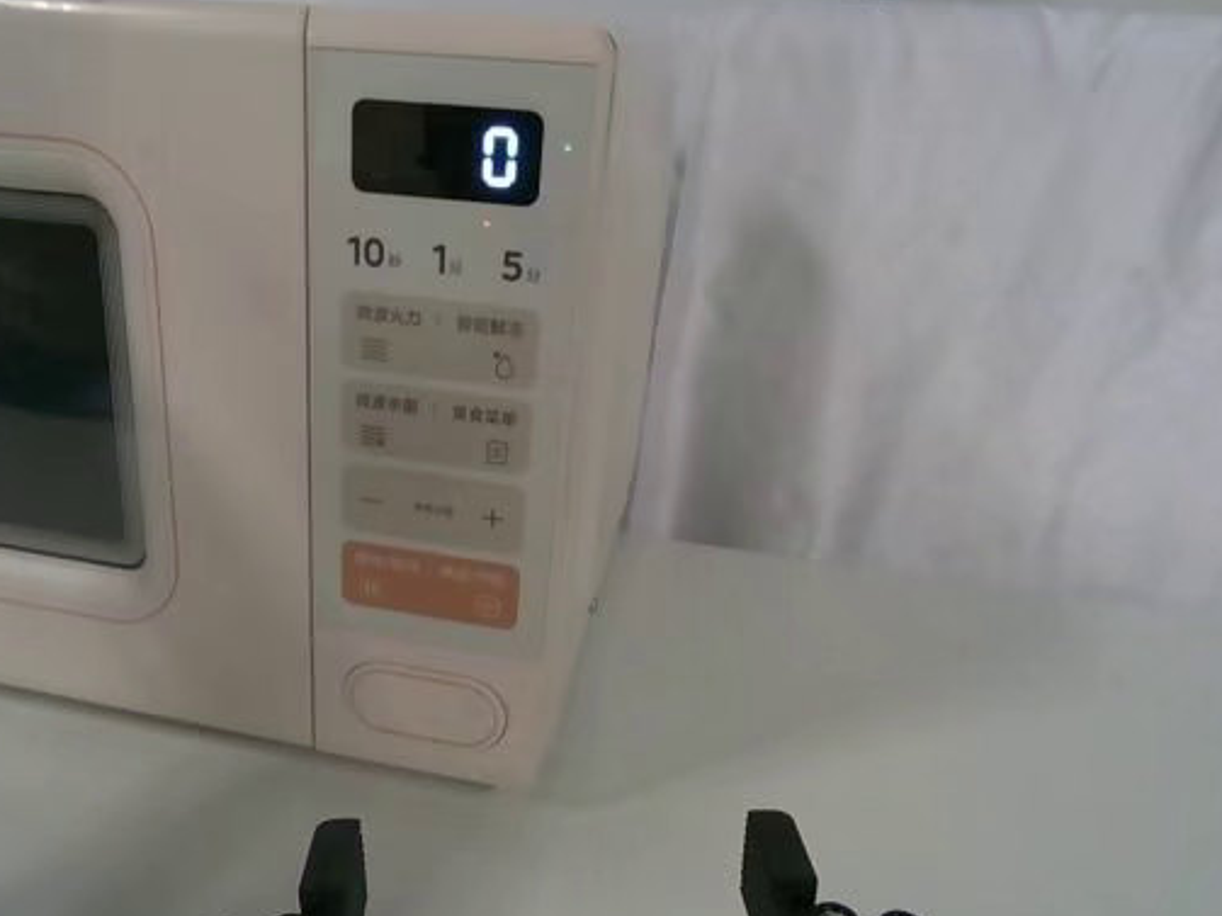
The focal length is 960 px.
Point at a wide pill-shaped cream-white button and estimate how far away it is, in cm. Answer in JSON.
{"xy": [431, 705], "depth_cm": 32.5}
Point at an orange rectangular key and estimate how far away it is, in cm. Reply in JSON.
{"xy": [431, 589], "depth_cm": 30.6}
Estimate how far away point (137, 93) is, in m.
0.26
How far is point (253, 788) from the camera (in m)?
0.34
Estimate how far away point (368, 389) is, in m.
0.28
